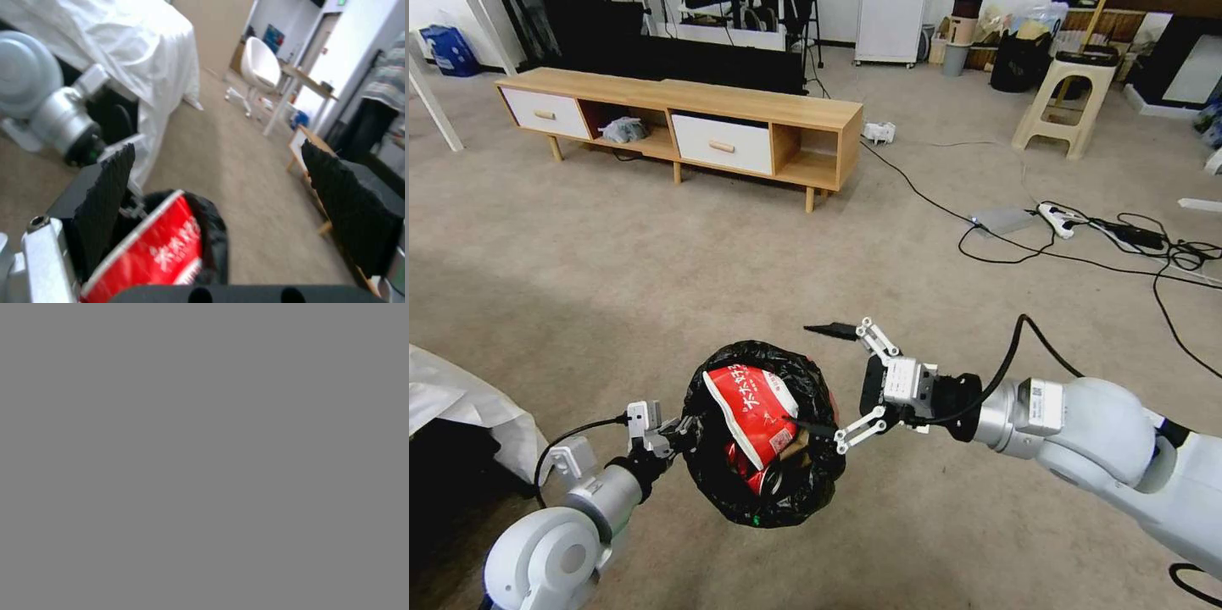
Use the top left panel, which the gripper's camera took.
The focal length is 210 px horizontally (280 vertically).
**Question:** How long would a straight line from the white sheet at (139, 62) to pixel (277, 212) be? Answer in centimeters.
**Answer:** My estimate is 119.9 cm.

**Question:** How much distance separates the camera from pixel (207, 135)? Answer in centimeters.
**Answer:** 178.8 cm.

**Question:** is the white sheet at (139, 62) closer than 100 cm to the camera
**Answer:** yep

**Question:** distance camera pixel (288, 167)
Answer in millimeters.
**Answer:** Roughly 2168 mm.

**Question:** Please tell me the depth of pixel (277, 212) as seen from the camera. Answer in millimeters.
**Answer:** 1459 mm or so.

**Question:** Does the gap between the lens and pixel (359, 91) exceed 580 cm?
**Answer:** nope

